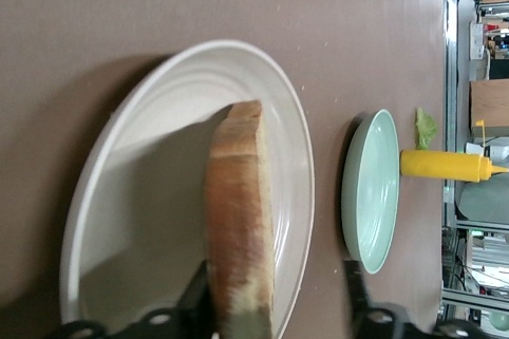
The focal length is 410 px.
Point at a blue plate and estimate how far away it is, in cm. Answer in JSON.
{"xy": [371, 179], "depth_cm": 54.7}
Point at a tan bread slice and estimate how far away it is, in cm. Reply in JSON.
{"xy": [237, 192], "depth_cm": 12.7}
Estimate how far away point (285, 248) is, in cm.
30.5
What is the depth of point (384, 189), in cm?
59.4
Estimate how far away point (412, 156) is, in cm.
73.8
